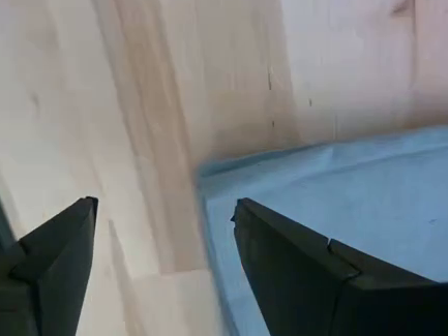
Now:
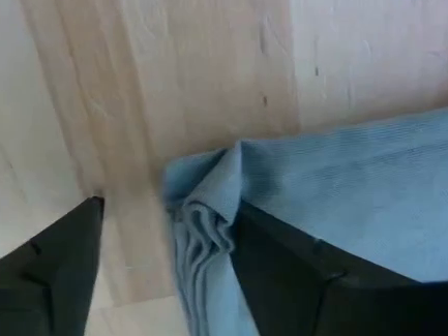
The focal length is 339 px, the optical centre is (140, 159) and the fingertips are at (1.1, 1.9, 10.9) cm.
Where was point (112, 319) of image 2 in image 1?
[157, 287]
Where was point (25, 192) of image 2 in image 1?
[101, 182]
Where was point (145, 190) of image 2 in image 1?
[188, 181]
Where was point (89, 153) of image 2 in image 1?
[148, 157]
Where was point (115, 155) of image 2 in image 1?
[165, 160]
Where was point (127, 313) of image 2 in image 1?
[171, 282]
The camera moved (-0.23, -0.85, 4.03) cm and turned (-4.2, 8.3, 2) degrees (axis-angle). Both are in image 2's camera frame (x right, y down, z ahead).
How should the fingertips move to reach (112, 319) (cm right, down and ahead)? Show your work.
Match in image 1: (157, 287)
Lens distortion: small
With the camera's turn undone = (157, 287) rotated by (4.2, -8.3, -2) degrees = (112, 260)
Disparity in y = 260 − 319 = -59 px
Pixels from centre = 260 − 159 = 101 px
Depth = (focal length × move down − pixels from centre × move ahead) ÷ disparity = (339 × (-0.85) − 101 × 4.03) ÷ (-59) = (-288.15 − 407.03) ÷ (-59) = -695.18 ÷ (-59) = 11.8 cm
Right of the camera = (x − centre x) × depth ÷ focal length = (112 − 140) × 11.8 ÷ 339 = -1.0 cm
Down from the camera = (y − centre y) × depth ÷ focal length = (319 − 159) × 11.8 ÷ 339 = 5.6 cm
Offset = (right, down, depth) − fingertips = (-1.0, 5.6, 11.8) − (1.1, 1.9, 10.9) = (-2.1, 3.7, 0.9) cm
Between the fingers? no
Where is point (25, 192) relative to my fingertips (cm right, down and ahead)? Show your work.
Match in image 1: (101, 182)
Lens distortion: small
With the camera's turn undone = (101, 182) rotated by (4.2, -8.3, -2) degrees = (51, 160)
Disparity in y = 160 − 192 = -32 px
Pixels from centre = 160 − 159 = 1 px
Depth = (focal length × move down − pixels from centre × move ahead) ÷ disparity = (339 × (-0.85) − 1 × 4.03) ÷ (-32) = (-288.15 − 4.03) ÷ (-32) = -292.18 ÷ (-32) = 9.1 cm
Right of the camera = (x − centre x) × depth ÷ focal length = (25 − 140) × 9.1 ÷ 339 = -3.1 cm
Down from the camera = (y − centre y) × depth ÷ focal length = (192 − 159) × 9.1 ÷ 339 = 0.9 cm
Offset = (right, down, depth) − fingertips = (-3.1, 0.9, 9.1) − (1.1, 1.9, 10.9) = (-4.2, -1.0, -1.8) cm
Between the fingers? maybe
